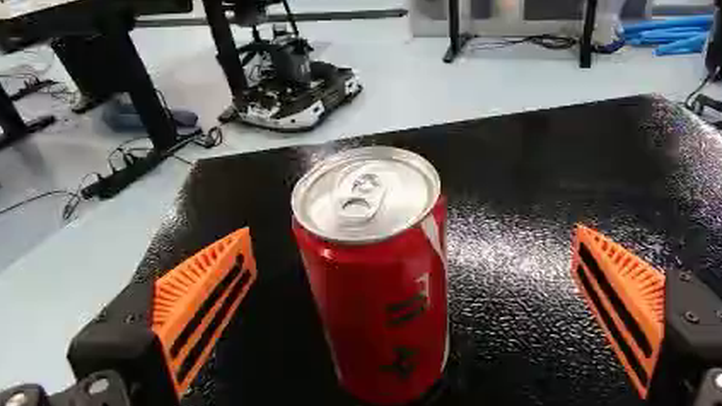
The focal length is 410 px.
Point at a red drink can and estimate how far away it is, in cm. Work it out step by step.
Pixel: (372, 295)
Opposite edges: (307, 278), (445, 273)
Apparent size = sqrt((445 - 307)^2 + (278 - 273)^2) = 138 px
Actual size ≈ 5.3 cm
Depth = focal length * actual size / apparent size = 410 * 5.3 / 138 = 15.7 cm
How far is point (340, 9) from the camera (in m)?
4.31
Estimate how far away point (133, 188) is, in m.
1.79
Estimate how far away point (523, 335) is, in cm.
21.0
